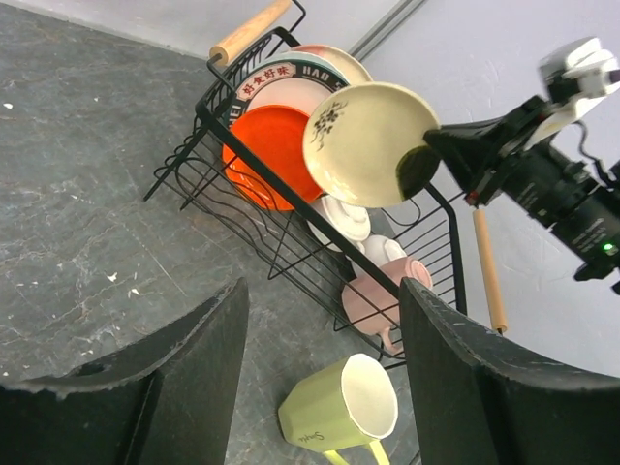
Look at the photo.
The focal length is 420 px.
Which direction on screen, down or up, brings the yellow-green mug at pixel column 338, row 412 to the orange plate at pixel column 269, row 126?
up
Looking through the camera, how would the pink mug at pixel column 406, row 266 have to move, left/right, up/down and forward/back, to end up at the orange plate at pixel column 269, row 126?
left: 18.1 cm, up: 18.5 cm and back: 0.4 cm
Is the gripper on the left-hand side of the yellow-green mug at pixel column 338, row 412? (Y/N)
Y
